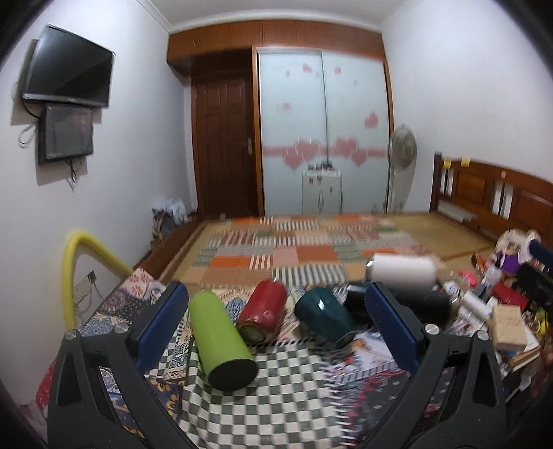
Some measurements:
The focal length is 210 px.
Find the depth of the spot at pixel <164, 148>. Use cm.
It's roughly 200.4 cm from the lens.
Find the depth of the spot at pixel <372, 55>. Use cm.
It's roughly 174.8 cm from the lens.
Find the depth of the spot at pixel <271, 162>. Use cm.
It's roughly 220.6 cm from the lens.
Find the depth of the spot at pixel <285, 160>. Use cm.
It's roughly 220.2 cm from the lens.
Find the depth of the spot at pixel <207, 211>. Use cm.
It's roughly 294.4 cm from the lens.
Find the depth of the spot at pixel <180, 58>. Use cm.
It's roughly 170.2 cm from the lens.
